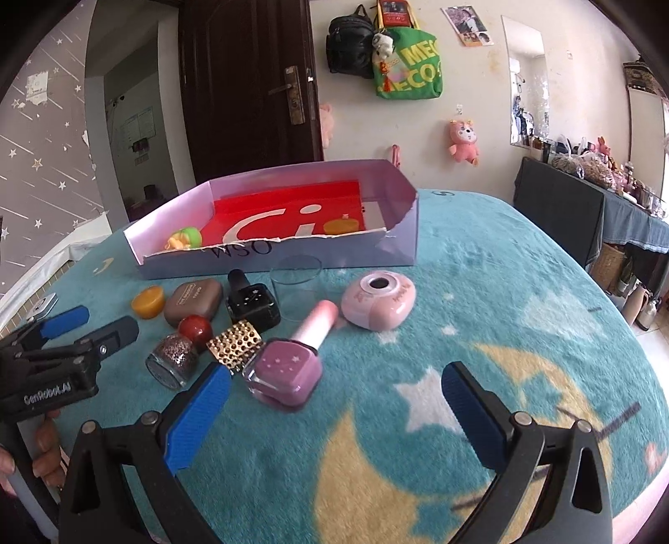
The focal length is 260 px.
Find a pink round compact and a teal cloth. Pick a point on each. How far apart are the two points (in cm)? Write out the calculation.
Pink round compact: pixel (379, 299), depth ≈ 15.7 cm
Teal cloth: pixel (375, 461), depth ≈ 9.8 cm
Difference across the image ≈ 7.3 cm
Depth difference = 15.7 - 9.8 = 5.9 cm
Straight-line distance = sqrt(difference across the image^2 + depth difference^2) = sqrt(7.3^2 + 5.9^2) = 9.4 cm
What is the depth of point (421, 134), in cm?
107.7
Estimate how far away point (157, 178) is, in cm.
320.8
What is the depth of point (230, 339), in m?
0.140
